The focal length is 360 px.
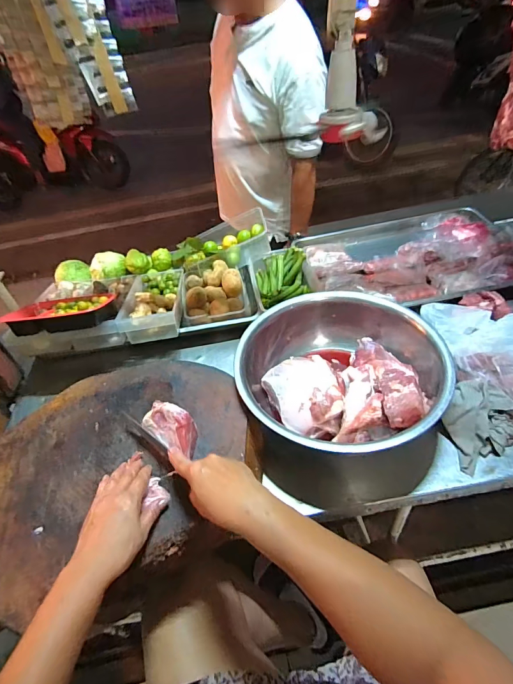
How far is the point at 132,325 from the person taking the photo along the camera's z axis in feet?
2.541

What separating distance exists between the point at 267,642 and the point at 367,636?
0.382 metres

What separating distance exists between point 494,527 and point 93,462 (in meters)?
1.168

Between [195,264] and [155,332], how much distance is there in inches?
9.96

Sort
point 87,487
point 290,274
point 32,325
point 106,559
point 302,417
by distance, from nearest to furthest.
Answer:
1. point 106,559
2. point 87,487
3. point 302,417
4. point 32,325
5. point 290,274

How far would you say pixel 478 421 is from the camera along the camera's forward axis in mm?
611

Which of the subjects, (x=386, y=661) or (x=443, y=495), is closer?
(x=386, y=661)

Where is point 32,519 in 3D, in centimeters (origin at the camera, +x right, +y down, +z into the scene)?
(-31.8, 25.2, 50.6)

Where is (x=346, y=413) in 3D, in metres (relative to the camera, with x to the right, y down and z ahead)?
(0.151, 0.121, 0.601)

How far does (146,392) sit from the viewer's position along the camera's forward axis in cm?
66.2

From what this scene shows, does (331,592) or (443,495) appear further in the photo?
(443,495)

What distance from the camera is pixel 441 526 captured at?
112.6cm

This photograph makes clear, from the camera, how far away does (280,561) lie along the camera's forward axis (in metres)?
0.368

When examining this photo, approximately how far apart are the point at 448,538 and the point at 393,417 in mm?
829

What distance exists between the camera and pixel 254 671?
1.595 ft

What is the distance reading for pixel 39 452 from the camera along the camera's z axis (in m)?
0.581

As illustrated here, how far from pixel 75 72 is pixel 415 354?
31.30 inches

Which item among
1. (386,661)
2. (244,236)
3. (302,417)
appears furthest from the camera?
(244,236)

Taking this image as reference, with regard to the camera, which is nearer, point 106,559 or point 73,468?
point 106,559

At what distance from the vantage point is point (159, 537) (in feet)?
1.555

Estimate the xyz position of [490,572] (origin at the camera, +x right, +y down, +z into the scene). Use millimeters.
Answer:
(685, 674, 1044)

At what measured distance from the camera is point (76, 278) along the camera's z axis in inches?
39.43

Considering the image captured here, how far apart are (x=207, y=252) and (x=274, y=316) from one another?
1.251 ft
